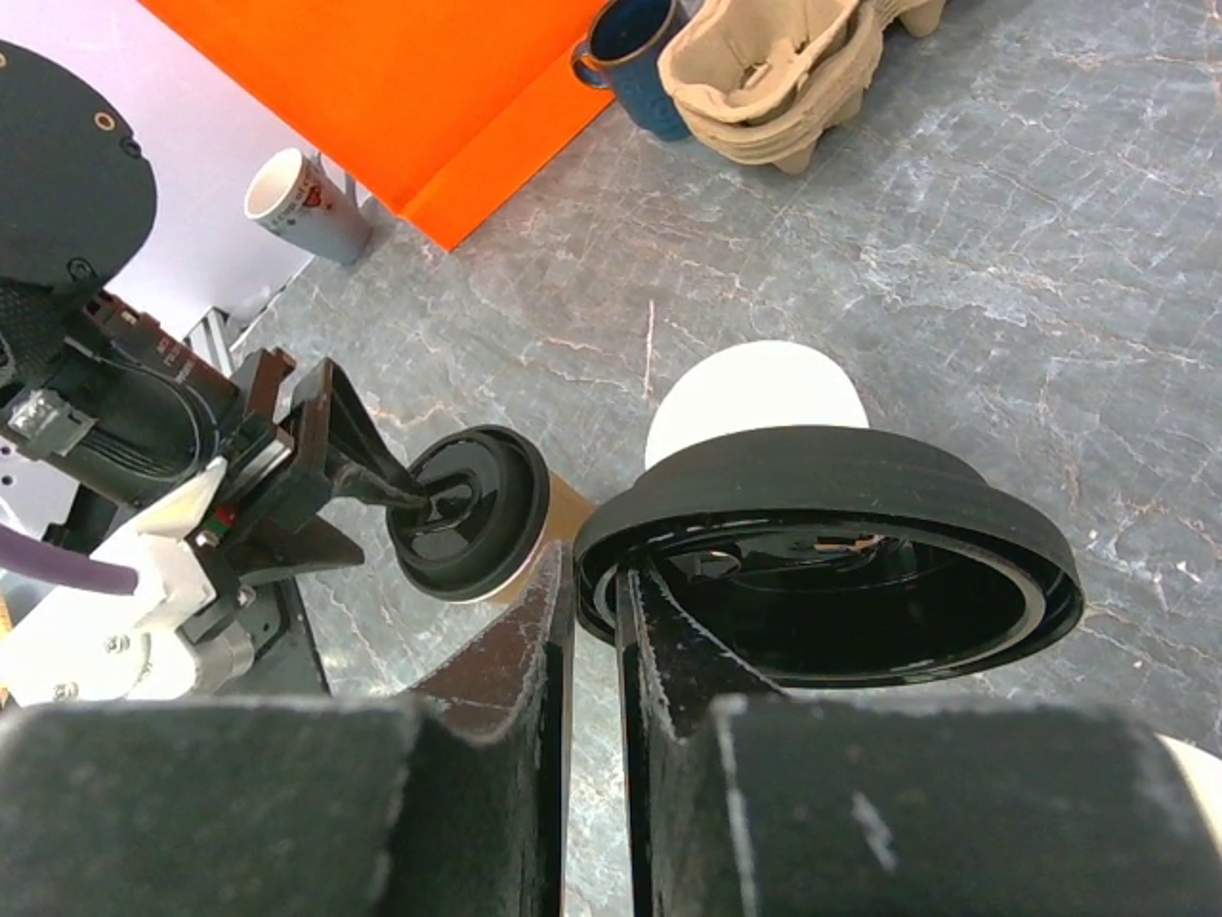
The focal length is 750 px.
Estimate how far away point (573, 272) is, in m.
0.52
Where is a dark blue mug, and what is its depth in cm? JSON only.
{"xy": [631, 33], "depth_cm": 48.9}
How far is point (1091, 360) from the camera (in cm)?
33.4
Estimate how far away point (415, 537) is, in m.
0.36
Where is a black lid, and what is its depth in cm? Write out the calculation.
Pixel: (461, 562)
Edge pixels: (430, 592), (511, 430)
Size in the image = sqrt((511 - 430)^2 + (592 - 430)^2) = 181 px
Real size ≈ 8.6 cm
Distance = focal length * real size / size in the image = 750 * 8.6 / 181 = 35.6 cm
